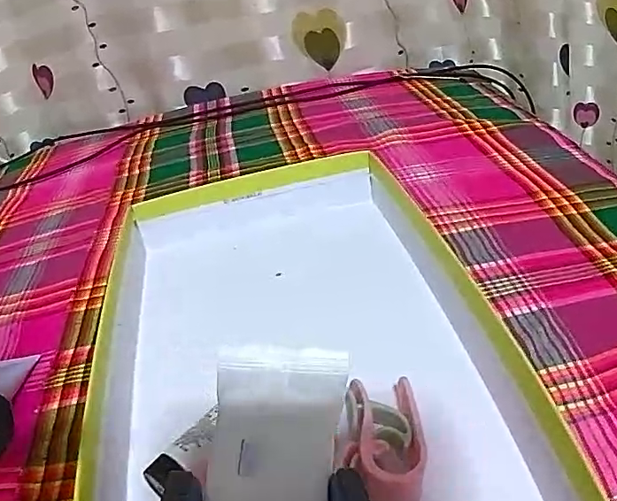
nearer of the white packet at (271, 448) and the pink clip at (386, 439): white packet
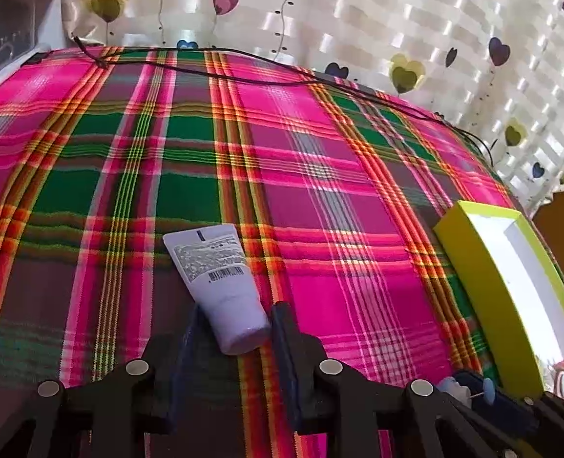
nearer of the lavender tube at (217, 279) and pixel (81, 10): lavender tube at (217, 279)
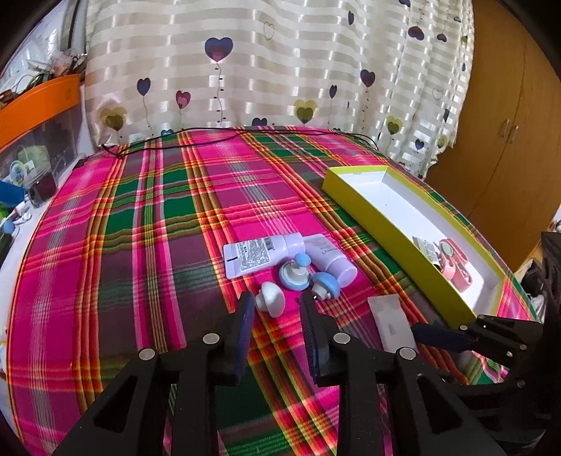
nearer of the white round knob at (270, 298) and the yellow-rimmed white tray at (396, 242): white round knob
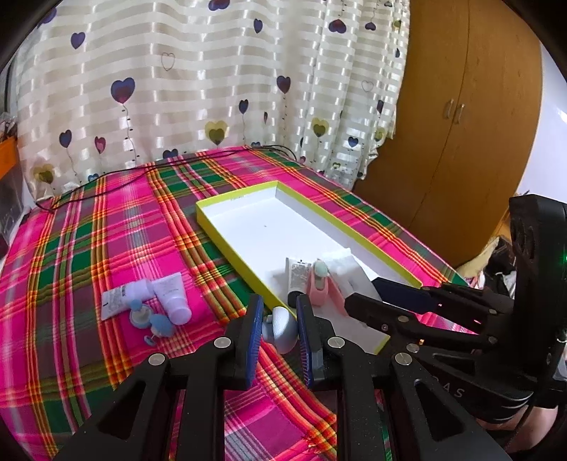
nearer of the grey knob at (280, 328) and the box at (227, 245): grey knob
